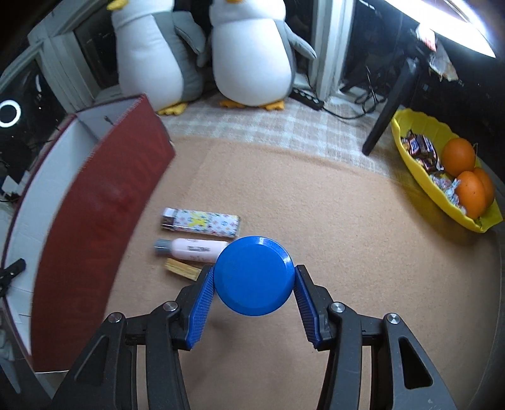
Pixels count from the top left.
Query: camera to the black tripod leg at <381, 124> distance pls
Tell me briefly.
Result: Estimated at 0.188 metres.
Query: What's the patterned lighter at <225, 225>'s width? Tell me briefly.
Result: Probably around 0.021 metres.
Query: What is the depth value of the patterned lighter at <225, 225>? Answer in a sentence.
Result: The depth is 0.181 metres.
Query: Need depth of the yellow bowl at <406, 120> from the camera. Tell me briefly.
Result: Roughly 0.205 metres from the viewpoint.
Query: Find the distance between the patterned lighter at <225, 225> and the yellow bowl at <406, 120>. Tell me briefly.
Result: About 0.312 metres, straight-line.
